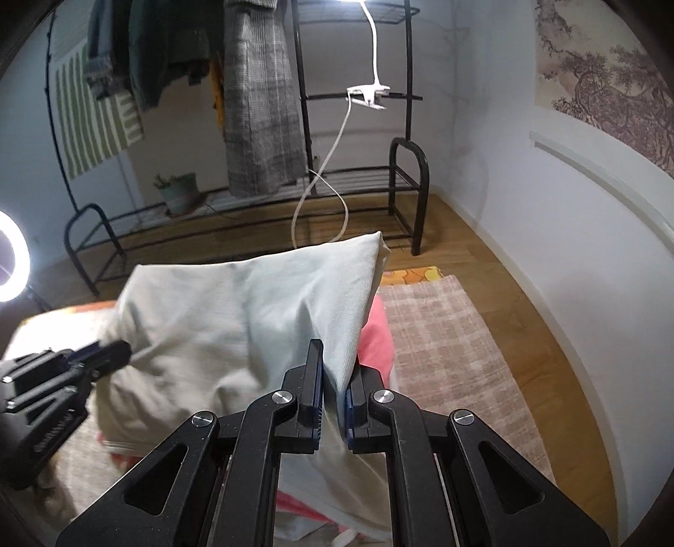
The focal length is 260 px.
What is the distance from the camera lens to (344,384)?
3.62 inches

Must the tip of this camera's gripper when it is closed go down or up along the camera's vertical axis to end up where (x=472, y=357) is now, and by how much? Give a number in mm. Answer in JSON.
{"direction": "down", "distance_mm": 54}

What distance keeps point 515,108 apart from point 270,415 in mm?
1028

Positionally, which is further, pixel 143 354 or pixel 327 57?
pixel 327 57

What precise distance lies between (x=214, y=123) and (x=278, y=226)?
60.3cm

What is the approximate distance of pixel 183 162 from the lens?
41.42 inches

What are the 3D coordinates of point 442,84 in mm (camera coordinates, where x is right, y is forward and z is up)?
(527, 897, 937)

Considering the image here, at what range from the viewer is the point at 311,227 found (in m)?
1.090

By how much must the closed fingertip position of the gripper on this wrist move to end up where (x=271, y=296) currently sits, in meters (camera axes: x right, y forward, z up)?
(-0.043, 0.046, 0.025)

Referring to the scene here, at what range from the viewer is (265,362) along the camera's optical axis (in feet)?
0.518

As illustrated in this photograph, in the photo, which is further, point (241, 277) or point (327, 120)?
point (327, 120)

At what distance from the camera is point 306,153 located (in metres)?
0.756

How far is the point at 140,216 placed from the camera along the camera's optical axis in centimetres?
87.8

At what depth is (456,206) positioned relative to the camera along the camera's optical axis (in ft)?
3.842

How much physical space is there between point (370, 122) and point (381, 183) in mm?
347

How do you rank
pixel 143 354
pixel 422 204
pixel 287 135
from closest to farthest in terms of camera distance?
pixel 143 354 < pixel 287 135 < pixel 422 204

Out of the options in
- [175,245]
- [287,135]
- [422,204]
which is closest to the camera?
[287,135]

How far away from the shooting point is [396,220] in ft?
3.566

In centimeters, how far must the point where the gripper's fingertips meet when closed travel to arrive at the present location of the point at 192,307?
11.9

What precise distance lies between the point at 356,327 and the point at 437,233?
104.6cm

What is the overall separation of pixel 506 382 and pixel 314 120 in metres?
1.232

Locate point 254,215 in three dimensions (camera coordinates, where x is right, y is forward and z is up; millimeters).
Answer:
(-368, 1168, 306)

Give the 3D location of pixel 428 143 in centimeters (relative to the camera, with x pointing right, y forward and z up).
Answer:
(48.6, 111.7, 69.3)

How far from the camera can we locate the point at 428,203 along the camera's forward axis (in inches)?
48.87

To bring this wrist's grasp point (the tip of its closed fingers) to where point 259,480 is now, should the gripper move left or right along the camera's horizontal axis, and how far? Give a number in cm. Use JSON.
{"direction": "left", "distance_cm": 1.8}

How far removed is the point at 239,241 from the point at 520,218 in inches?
43.15
